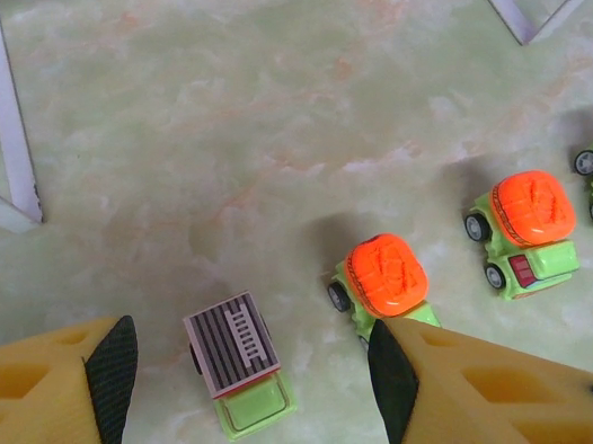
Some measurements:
### In a coordinate system for this image where y increases upward, would the grey-topped car located at column 232, row 348 get a lower y value than the orange-topped car located at column 387, row 276?
A) yes
B) no
A) yes

### Is this statement false or true: the grey-topped car located at column 232, row 348 is not to the right of the orange-topped car located at column 387, row 276?
A) true
B) false
A) true

### The arm must reach the orange-topped car located at column 387, row 276, starting from the grey-topped car located at column 232, row 348; which direction across the image is that, right or left?
A) right
B) left
A) right

